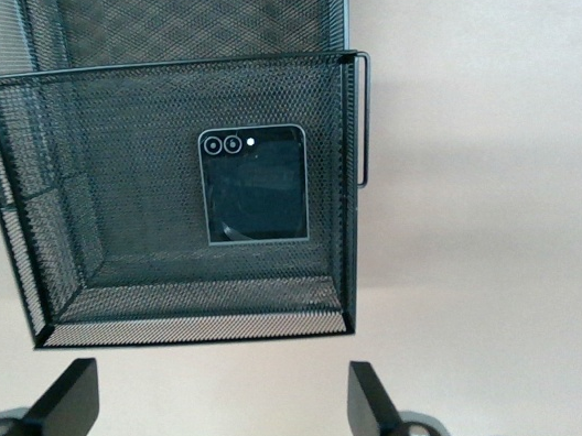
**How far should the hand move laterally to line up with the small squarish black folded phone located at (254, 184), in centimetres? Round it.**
1 centimetre to the right

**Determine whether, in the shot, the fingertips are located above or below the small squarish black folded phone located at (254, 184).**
below

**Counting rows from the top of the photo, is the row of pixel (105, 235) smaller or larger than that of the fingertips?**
smaller

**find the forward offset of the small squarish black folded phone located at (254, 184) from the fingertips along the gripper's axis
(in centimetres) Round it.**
~14 centimetres

